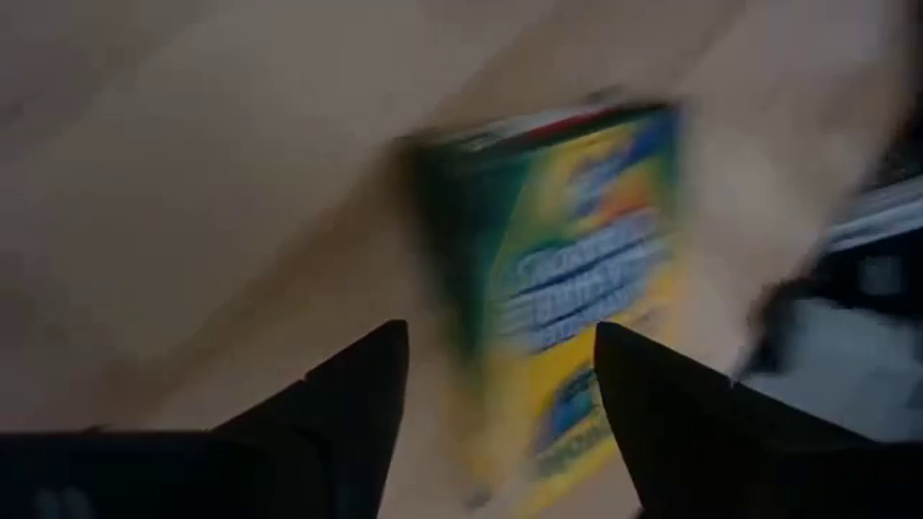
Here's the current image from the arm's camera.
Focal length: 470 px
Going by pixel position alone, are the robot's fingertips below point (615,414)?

No.

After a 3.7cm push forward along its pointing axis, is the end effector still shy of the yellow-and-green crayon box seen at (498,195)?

No

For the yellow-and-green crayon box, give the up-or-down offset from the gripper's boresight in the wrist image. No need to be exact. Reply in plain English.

In the gripper frame, the vertical correction needed to align with the yellow-and-green crayon box is 3cm up.

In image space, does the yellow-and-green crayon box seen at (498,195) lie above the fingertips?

Yes.

